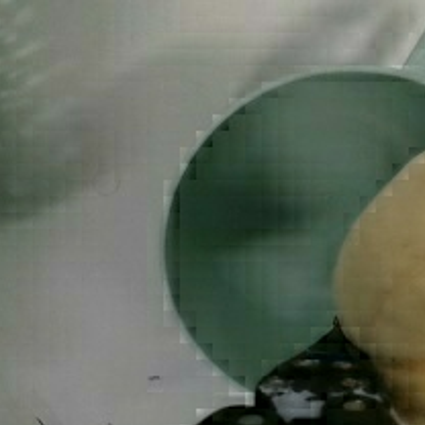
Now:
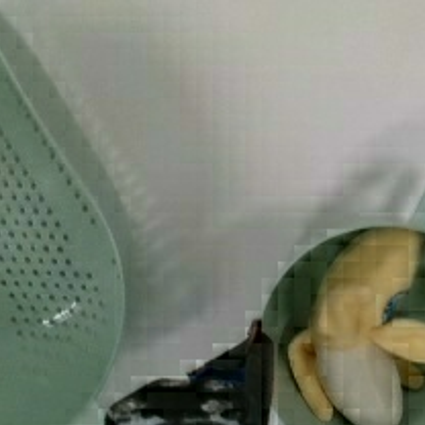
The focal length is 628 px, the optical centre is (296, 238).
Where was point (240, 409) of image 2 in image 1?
on the gripper
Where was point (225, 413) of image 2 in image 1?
on the gripper
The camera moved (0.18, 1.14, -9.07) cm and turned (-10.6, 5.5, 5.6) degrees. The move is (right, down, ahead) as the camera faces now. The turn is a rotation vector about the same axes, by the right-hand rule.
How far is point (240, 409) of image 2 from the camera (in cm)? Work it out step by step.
Same point in image 1: it moves with the camera, so can't triangulate
Depth: about 11.3 cm
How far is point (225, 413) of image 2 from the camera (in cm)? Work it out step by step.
Same point in image 1: it moves with the camera, so can't triangulate
Depth: about 11.1 cm
